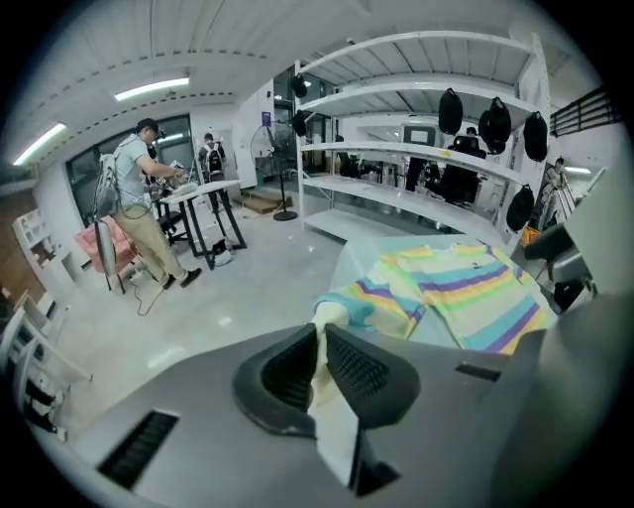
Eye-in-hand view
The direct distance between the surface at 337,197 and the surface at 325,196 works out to 0.19 metres.
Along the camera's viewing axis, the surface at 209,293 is 1.10 metres out.
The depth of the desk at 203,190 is 1.07 metres.
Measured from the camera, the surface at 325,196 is 2.30 metres away.
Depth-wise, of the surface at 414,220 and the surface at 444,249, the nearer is the surface at 444,249.
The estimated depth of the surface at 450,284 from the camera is 0.29 metres.
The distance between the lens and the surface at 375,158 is 2.00 metres.
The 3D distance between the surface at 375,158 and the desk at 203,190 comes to 2.30 metres.
